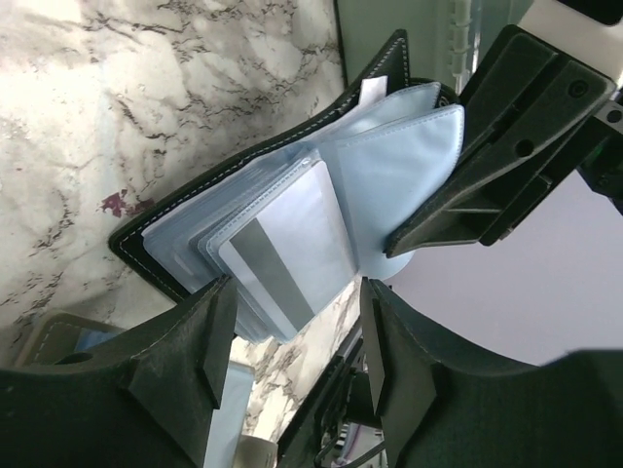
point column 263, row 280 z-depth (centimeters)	15.8
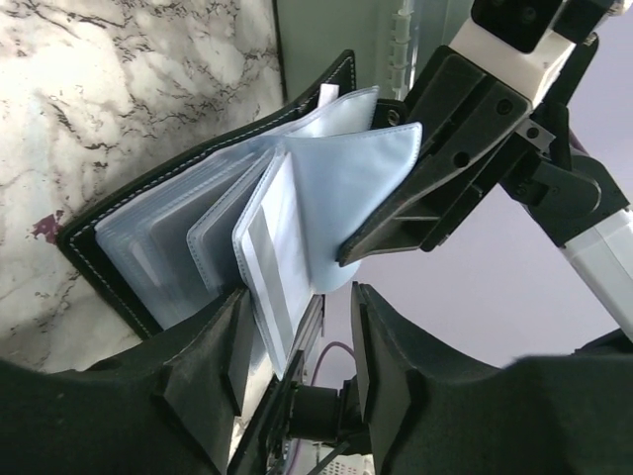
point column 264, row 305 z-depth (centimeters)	15.1
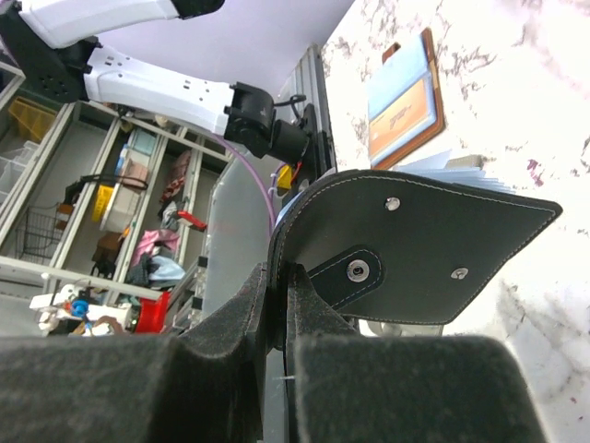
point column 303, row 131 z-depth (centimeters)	60.1
